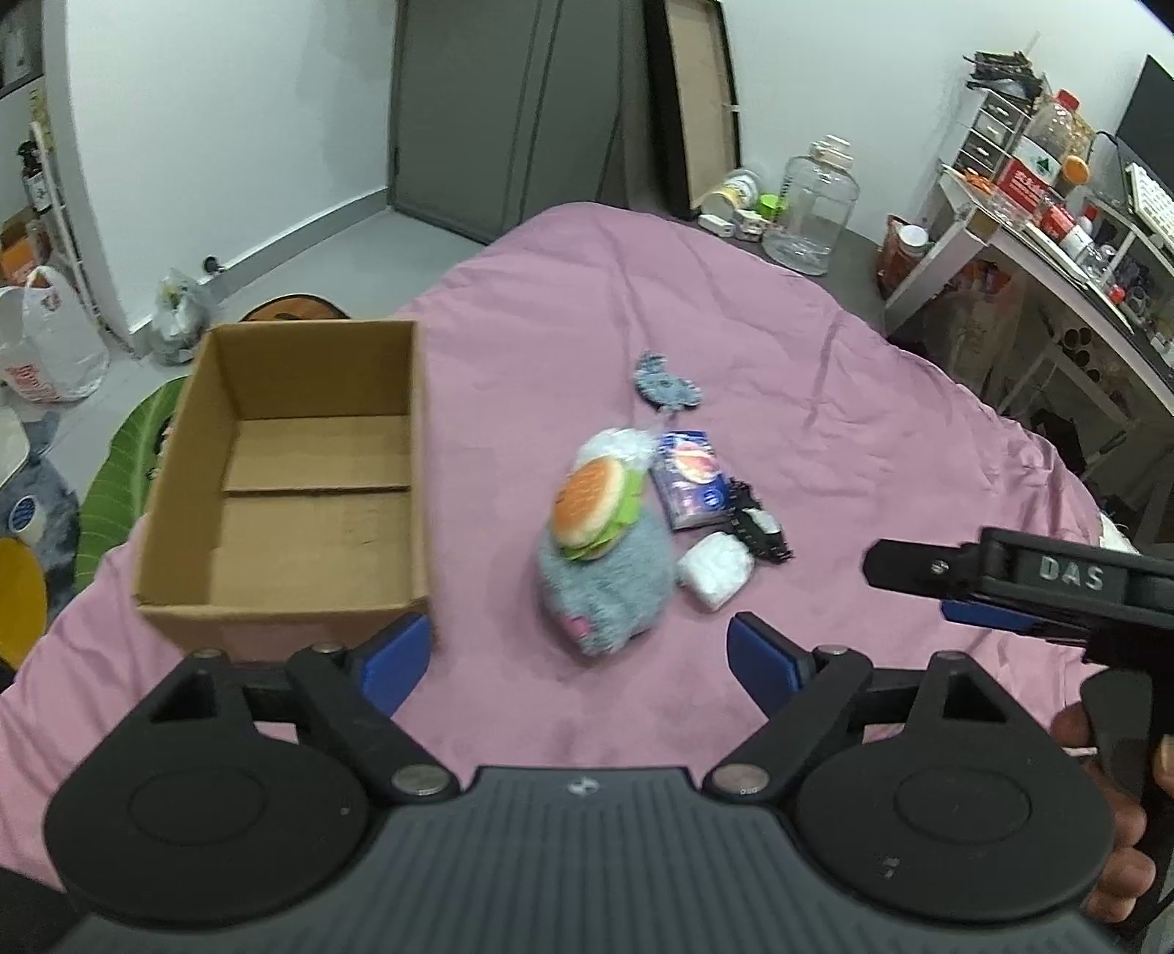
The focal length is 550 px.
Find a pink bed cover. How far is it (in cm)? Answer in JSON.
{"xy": [853, 439], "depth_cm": 46.8}
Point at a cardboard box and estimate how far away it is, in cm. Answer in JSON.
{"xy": [283, 538], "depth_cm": 31.4}
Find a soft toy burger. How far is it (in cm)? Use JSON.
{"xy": [596, 505], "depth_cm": 28.0}
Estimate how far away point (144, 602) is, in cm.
19.7
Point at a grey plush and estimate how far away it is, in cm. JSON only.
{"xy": [621, 591], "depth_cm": 28.5}
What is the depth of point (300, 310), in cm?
111.3
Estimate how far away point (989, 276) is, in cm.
72.0
